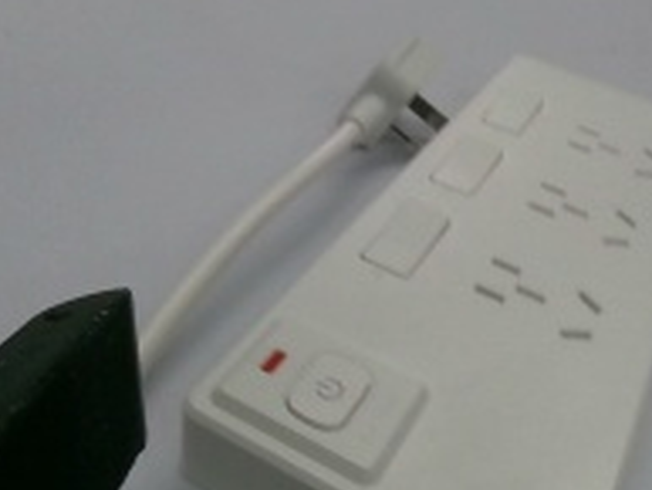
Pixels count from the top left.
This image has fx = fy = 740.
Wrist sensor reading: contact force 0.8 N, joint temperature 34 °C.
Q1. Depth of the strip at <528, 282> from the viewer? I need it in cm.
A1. 18.9 cm

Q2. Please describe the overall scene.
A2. An electrical device with rows of sockets, buttons and a power switch lies on a plain, pale surface. Its cable runs alongside it and ends in a plug near the top of the view. A dark object, probably part of the gripper, intrudes at the lower left.

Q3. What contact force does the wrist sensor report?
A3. 0.8 N.

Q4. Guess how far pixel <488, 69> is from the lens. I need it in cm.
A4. 33.7 cm

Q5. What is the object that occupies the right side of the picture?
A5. It is a power strip with several sockets and buttons.

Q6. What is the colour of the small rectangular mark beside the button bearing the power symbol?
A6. Red.

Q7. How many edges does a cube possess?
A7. Twelve edges.

